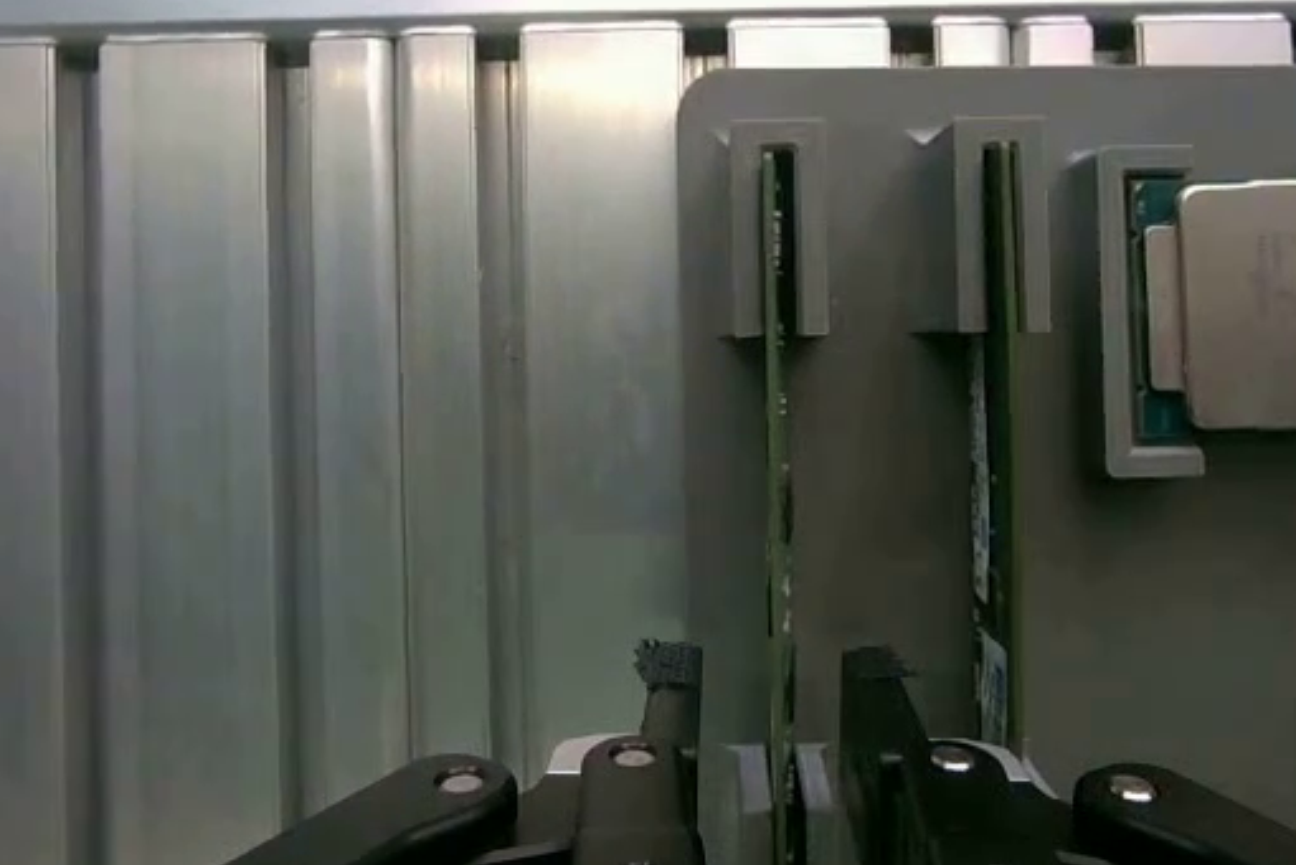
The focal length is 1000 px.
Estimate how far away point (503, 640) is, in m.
0.187
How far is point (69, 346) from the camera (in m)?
0.186
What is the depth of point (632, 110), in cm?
19.0
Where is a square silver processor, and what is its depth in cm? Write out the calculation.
Pixel: (1287, 343)
Opposite edges: (1267, 181), (1281, 426)
Apparent size = sqrt((1281 - 1267)**2 + (426 - 181)**2) = 245 px
True size ~ 4.3 cm
Distance = focal length * true size / apparent size = 1000 * 4.3 / 245 = 17.6 cm
